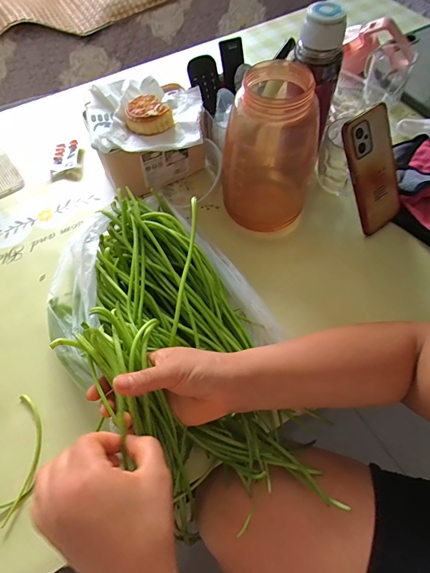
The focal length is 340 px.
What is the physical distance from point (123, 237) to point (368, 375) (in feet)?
1.058

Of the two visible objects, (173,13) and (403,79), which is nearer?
(403,79)

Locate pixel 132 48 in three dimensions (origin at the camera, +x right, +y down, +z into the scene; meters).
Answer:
(-0.265, -0.771, 1.112)

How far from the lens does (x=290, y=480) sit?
13.79 inches

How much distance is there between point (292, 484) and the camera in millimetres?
348

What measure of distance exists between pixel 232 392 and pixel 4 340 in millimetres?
309

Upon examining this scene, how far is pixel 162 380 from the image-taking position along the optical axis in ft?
1.011

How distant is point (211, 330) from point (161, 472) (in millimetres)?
169

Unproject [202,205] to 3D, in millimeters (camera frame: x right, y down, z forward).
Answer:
(-19, -129, 550)

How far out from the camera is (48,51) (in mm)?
1010

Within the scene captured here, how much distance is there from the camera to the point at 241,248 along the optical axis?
52.7 centimetres

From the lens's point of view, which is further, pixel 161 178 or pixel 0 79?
pixel 0 79

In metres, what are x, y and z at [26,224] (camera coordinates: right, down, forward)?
(-0.300, -0.099, 0.547)

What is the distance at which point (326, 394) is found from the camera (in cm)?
34.5

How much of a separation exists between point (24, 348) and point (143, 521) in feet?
0.942

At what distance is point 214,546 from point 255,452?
0.110m

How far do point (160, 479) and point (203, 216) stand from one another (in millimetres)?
386

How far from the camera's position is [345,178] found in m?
0.506

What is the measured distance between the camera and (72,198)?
22.61 inches

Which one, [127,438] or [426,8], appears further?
[426,8]

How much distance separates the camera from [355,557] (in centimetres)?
32.7

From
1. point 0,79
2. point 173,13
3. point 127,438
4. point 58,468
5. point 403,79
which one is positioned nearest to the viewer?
point 58,468

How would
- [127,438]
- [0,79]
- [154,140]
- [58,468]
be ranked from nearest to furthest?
[58,468] < [127,438] < [154,140] < [0,79]
